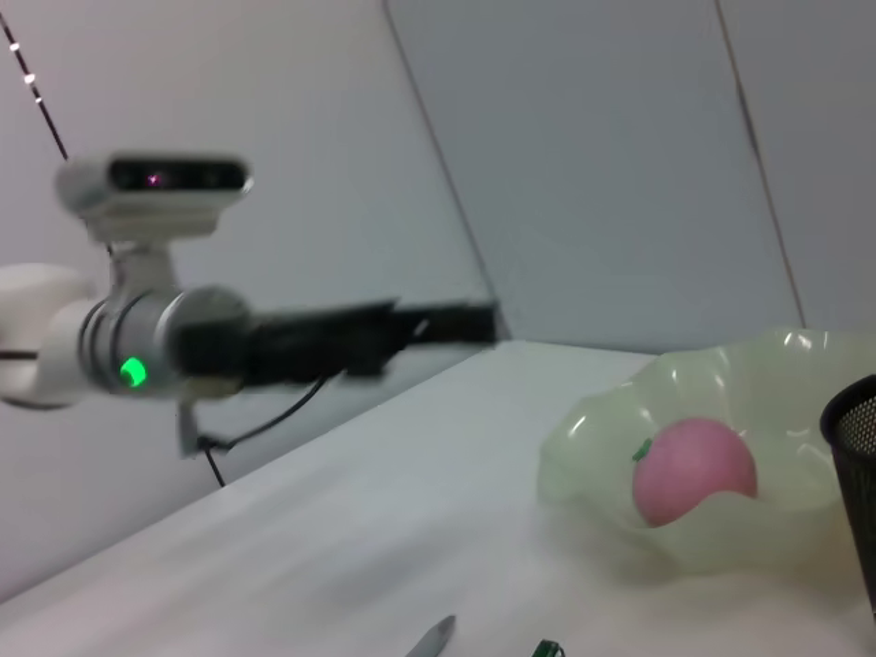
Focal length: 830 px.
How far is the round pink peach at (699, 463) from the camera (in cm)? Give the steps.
Real size ≈ 6.3 cm
Edges: (632, 485), (747, 449)
Apparent size = √((747 - 632)² + (485 - 449)²) = 121 px
Distance = focal length · real size / apparent size = 830 · 6.3 / 121 = 43.2 cm
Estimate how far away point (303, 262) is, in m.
0.88
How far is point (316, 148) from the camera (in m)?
0.88
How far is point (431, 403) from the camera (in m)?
0.85
